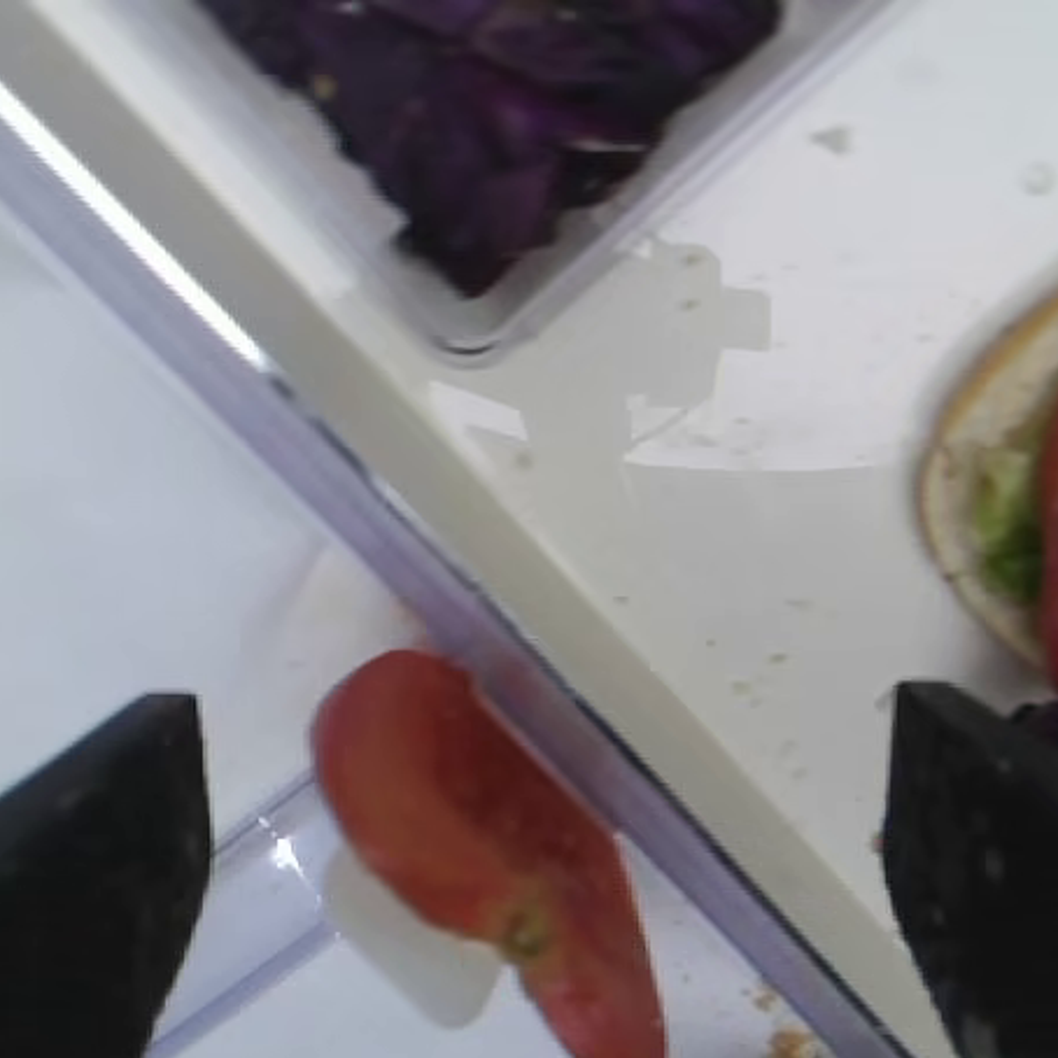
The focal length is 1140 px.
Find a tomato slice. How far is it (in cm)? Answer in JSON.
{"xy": [448, 809], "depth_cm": 19.1}
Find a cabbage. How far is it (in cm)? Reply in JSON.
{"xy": [495, 115], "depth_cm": 18.0}
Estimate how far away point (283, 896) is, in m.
0.256
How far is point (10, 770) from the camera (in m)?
0.245
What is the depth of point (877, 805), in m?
0.249
